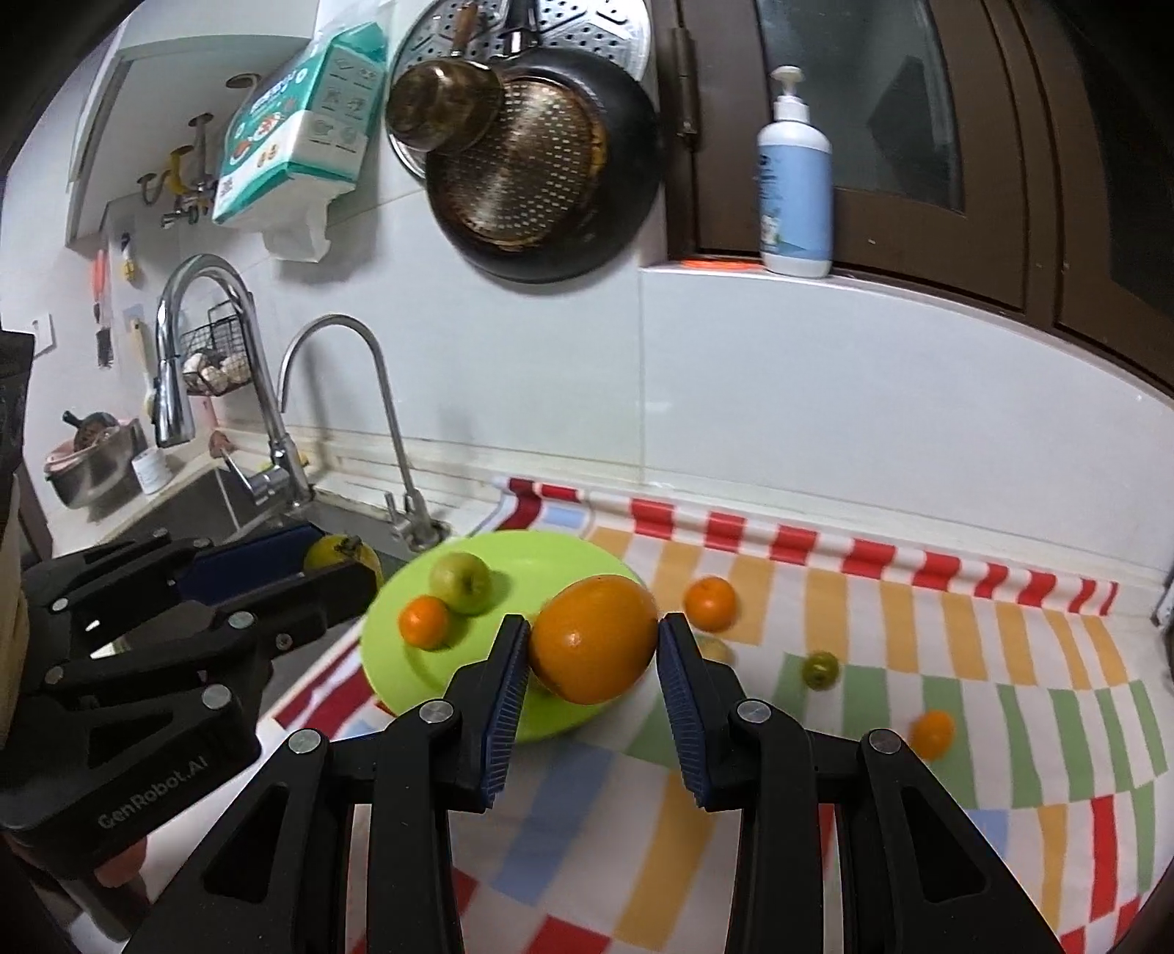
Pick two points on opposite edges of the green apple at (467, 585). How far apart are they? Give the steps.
Real size ≈ 5.5 cm
Endpoints: (435, 561), (491, 604)
Apparent size = √((491 − 435)² + (604 − 561)²) = 71 px
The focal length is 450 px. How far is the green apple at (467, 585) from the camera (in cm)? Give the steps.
Distance from the camera = focal length × real size ÷ apparent size = 450 × 5.5 ÷ 71 = 34.9 cm
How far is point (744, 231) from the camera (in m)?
0.340
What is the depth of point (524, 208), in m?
0.300
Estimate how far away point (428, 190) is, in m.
0.321
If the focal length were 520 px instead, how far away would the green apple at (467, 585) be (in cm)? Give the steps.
Distance from the camera = focal length × real size ÷ apparent size = 520 × 5.5 ÷ 71 = 40.3 cm
